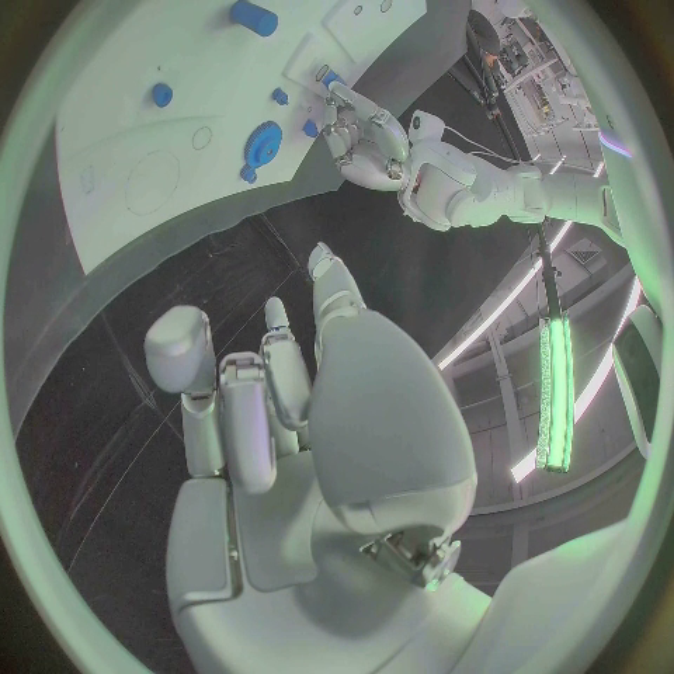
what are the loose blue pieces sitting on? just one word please table
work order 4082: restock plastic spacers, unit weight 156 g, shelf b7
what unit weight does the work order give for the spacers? the unit weight is 156 g.
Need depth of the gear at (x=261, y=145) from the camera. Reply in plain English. The estimated depth of the gear at (x=261, y=145) from the camera is 19.3 cm.
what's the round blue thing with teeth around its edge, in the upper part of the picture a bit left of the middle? it's a blue gear.
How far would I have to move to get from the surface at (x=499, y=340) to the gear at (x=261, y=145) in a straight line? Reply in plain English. The distance from the surface at (x=499, y=340) to the gear at (x=261, y=145) is 323.8 cm.
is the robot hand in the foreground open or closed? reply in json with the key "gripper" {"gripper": "open"}
